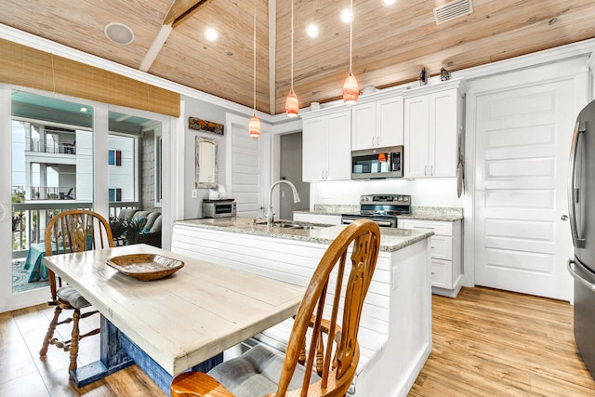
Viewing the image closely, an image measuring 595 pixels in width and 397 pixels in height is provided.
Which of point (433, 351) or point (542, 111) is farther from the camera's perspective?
point (542, 111)

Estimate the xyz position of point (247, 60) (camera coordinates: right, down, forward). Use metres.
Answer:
(-0.67, -1.86, 3.91)

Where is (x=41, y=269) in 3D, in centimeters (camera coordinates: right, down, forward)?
(-263, 73, 298)

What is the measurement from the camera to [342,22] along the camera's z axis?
3221 mm

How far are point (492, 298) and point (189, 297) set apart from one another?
340cm

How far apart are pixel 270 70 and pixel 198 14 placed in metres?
1.29

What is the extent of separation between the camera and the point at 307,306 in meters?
0.68

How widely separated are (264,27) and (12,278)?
148 inches

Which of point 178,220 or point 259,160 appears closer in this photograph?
point 178,220

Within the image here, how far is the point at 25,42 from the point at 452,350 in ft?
14.9

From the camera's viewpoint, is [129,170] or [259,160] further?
[259,160]

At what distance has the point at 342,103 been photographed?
14.4 ft

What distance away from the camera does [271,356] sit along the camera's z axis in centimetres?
122

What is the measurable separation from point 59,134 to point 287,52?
281 cm

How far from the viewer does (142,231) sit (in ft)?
11.9

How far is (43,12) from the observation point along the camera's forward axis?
2602 mm

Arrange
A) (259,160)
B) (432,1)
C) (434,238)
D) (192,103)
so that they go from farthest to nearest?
1. (259,160)
2. (192,103)
3. (434,238)
4. (432,1)

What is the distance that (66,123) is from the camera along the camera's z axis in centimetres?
308

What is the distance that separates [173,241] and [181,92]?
2003mm

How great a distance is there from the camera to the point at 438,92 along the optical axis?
346cm

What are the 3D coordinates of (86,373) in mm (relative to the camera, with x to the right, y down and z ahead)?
(-1313, 1090, 1805)

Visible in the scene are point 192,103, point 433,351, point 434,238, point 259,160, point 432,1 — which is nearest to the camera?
point 433,351

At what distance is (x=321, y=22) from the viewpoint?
3.28 meters
